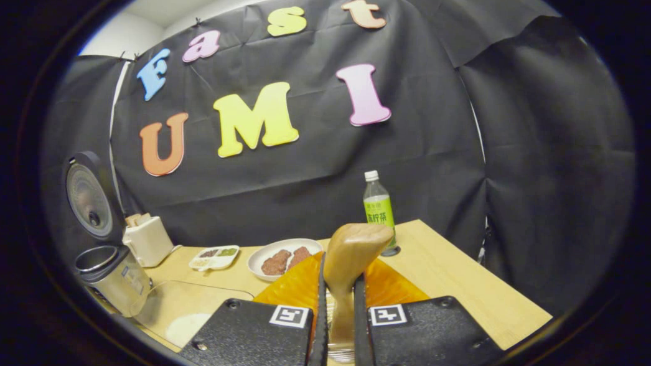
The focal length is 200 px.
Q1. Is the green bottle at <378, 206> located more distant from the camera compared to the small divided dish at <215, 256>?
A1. No.

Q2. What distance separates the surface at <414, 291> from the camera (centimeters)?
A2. Depth: 7.8 centimeters.

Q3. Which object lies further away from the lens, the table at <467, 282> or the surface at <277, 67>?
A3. The surface at <277, 67> is the more distant one.

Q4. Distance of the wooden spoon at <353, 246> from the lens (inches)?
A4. I'd say 3.7 inches.

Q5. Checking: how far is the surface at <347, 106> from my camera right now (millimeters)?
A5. Somewhere near 751 millimeters.

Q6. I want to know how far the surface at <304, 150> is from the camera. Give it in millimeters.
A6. Estimated at 796 millimeters.

